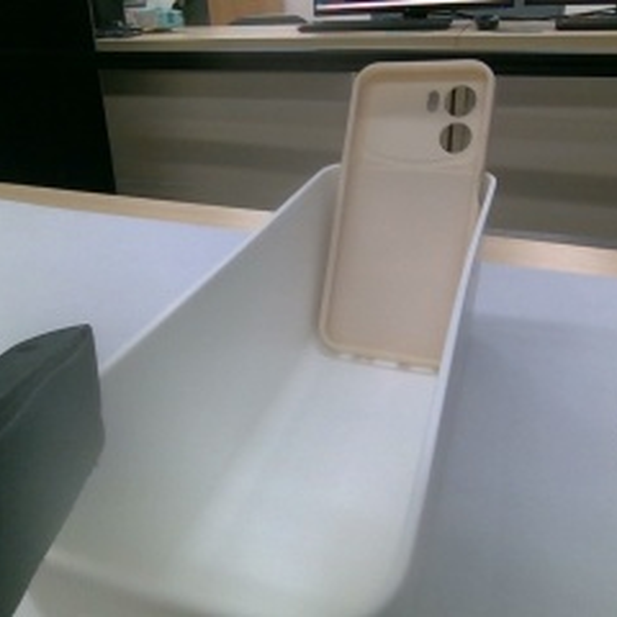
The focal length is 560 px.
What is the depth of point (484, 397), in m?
0.294
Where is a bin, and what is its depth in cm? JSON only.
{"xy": [194, 358], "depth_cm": 20.5}
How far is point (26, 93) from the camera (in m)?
1.384
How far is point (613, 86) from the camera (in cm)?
129.4
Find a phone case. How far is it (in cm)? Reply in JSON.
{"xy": [404, 219], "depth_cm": 32.0}
